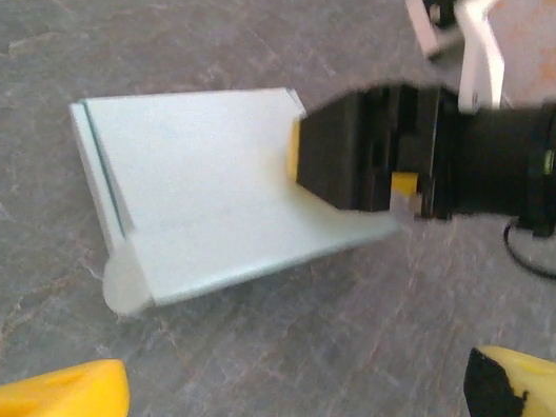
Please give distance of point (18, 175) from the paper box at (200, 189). 11.8 cm
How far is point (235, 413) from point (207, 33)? 31.0 cm
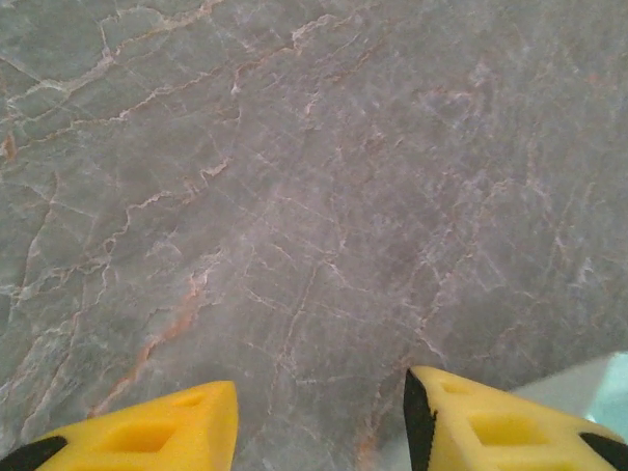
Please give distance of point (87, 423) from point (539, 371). 24.6 cm
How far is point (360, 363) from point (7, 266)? 14.5 cm
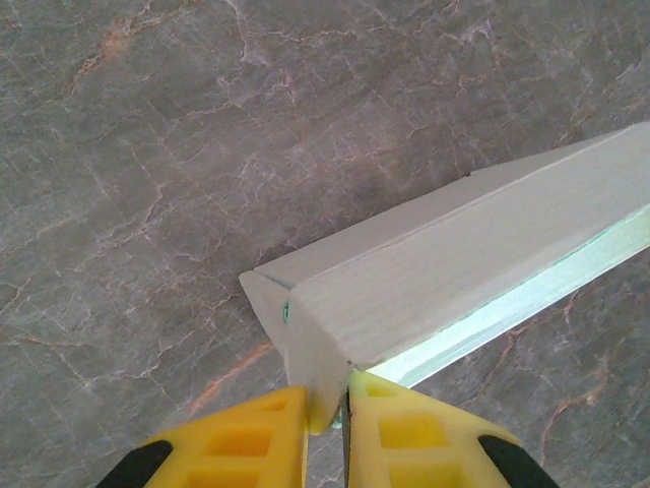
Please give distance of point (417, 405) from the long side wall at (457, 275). 3.2 cm
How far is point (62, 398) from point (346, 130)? 19.6 cm
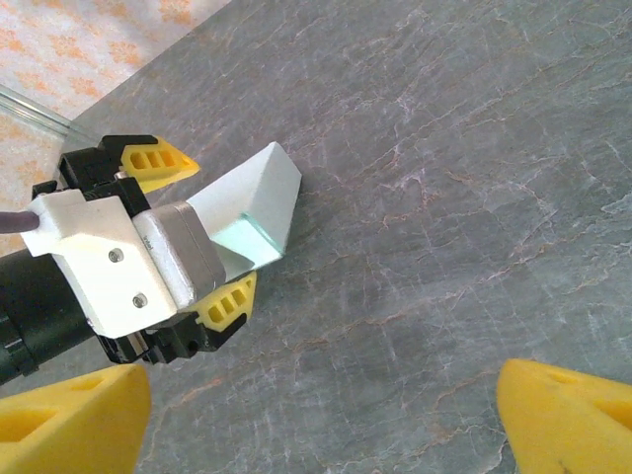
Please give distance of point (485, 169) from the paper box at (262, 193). 15.1 cm
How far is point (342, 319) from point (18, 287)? 18.7 cm
